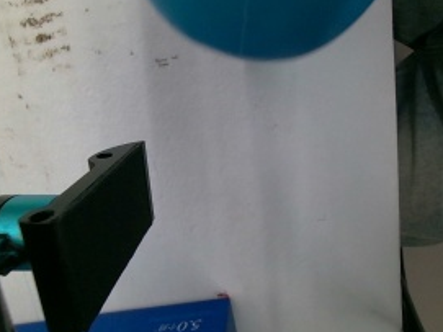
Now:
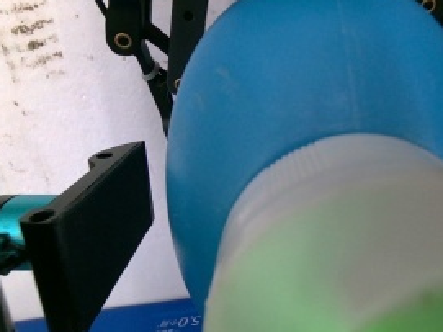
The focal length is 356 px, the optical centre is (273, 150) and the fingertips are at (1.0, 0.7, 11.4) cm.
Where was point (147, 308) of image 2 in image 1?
[145, 312]
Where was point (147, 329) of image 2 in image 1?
out of view
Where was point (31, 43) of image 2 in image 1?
[39, 36]
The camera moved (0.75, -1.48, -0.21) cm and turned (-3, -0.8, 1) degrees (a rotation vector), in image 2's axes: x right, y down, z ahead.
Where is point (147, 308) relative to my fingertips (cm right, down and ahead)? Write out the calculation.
Same point in image 1: (145, 312)
Lens distortion: small
Without the rotation = (145, 312) rotated by (3, 0.8, -1) degrees = (156, 291)
Parallax in y = 291 - 308 = -17 px
Pixels from centre = 291 - 150 = 141 px
Depth = (focal length * move down - pixels from centre * move ahead) / parallax = (356 * (-1.48) - 141 * (-0.21)) / (-17) = (-526.88 - (-29.61)) / (-17) = -497.27 / (-17) = 29.3 cm
Right of the camera = (x - centre x) * depth / focal length = (147 - 273) * 29.3 / 356 = -10.4 cm
Down from the camera = (y - centre y) * depth / focal length = (308 - 150) * 29.3 / 356 = 13.0 cm
From the fingertips = (right, down, depth) - fingertips = (-10.4, 13.0, 29.3) - (1.0, 0.7, 11.4) = (-11.4, 12.3, 17.9) cm
Would the fingertips close on that exact spot? no
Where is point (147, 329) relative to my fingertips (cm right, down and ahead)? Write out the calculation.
Same point in image 1: out of view, so can't triangulate
Depth: about 27.1 cm
Right of the camera = (x - centre x) * depth / focal length = (147 - 273) * 27.1 / 356 = -9.6 cm
Down from the camera = (y - centre y) * depth / focal length = (329 - 150) * 27.1 / 356 = 13.6 cm
From the fingertips = (right, down, depth) - fingertips = (-9.6, 13.6, 27.1) - (1.0, 0.7, 11.4) = (-10.6, 12.9, 15.7) cm
Would the fingertips close on that exact spot? no
